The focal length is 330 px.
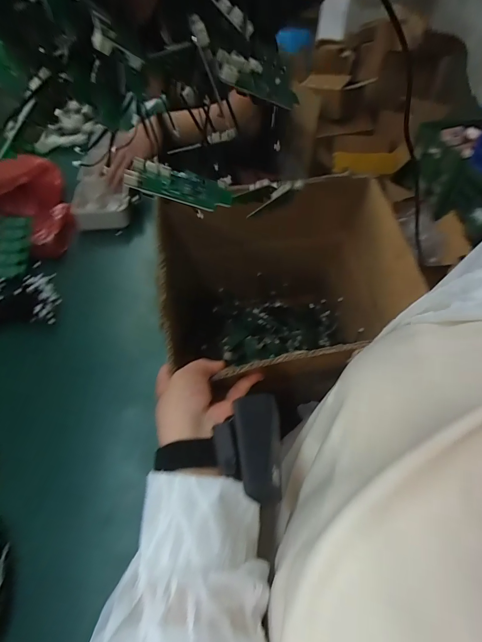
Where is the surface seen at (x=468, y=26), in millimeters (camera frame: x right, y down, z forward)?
(155, -200, 226)

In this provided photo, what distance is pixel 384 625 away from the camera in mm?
145

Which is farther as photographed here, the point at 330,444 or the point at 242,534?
the point at 330,444

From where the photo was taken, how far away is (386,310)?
0.488 m

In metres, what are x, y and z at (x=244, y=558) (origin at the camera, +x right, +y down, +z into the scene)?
(0.002, 0.156, 0.218)

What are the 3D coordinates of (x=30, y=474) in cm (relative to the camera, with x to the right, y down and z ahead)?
(-23.1, 16.8, 36.4)

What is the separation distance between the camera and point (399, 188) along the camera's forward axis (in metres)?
1.763

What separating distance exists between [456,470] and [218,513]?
0.455 ft

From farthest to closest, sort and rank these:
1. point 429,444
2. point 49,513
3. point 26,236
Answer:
point 26,236
point 49,513
point 429,444

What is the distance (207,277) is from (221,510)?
0.482m

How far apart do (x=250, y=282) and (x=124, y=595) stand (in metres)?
0.527

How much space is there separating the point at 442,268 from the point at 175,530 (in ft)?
4.637

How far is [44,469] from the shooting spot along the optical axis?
0.368 metres

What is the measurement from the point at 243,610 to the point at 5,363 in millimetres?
430

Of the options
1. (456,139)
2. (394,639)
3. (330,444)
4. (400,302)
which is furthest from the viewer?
(456,139)

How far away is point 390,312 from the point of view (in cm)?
47.5

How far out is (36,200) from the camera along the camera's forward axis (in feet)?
1.990

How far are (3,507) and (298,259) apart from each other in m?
0.545

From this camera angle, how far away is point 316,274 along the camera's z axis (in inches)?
25.42

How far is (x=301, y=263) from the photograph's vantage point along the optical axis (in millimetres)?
629

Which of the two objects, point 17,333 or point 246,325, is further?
point 246,325

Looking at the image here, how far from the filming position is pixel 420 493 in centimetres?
16.6

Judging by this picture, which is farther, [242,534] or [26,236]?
[26,236]
